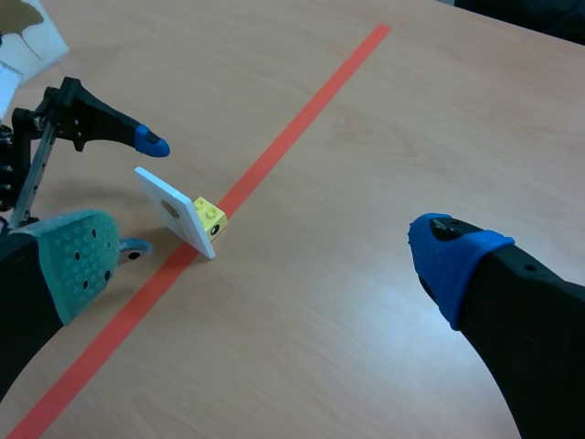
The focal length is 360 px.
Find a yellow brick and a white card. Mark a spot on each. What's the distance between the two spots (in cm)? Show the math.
Yellow brick: at (214, 219), depth ≈ 32.5 cm
White card: at (175, 208), depth ≈ 27.8 cm
Offset across the image ≈ 2.1 cm
Depth offset = 32.5 − 27.8 = 4.7 cm
Total distance = √(offset across the image² + depth offset²) = √(2.1² + 4.7²) = 5.1 cm
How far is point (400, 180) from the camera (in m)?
0.366
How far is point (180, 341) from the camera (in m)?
0.291
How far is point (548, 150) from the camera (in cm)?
38.1
